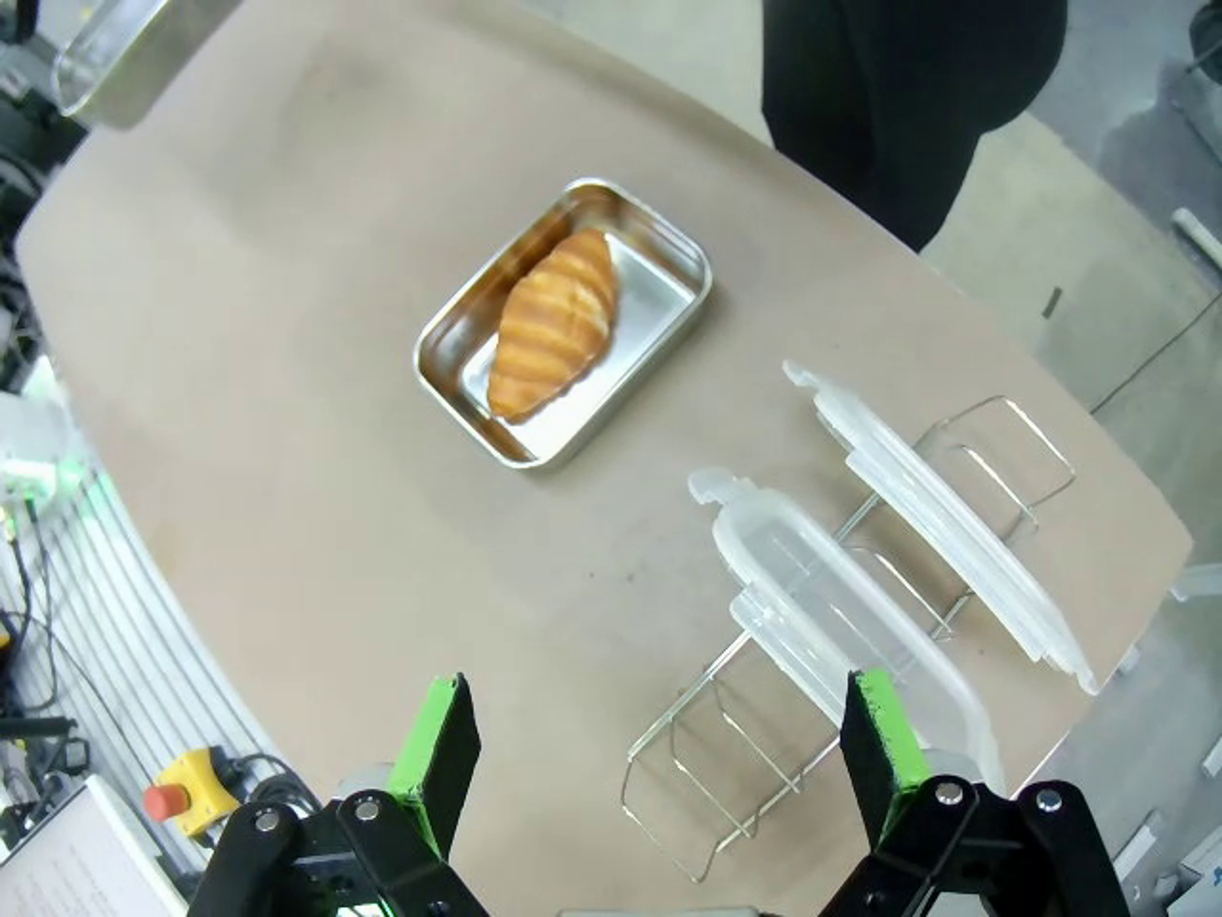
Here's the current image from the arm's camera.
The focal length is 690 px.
Which is farther out, the croissant or the lid @ (884, 459)? croissant
What's the overall length of the croissant? (Unit: millimetres) Digits only. 115
Camera-to-container @ (663, 268) range? (Unit: millimetres) Digits only. 472
Could you tell me the width of the croissant? (Unit: millimetres) Digits only. 73
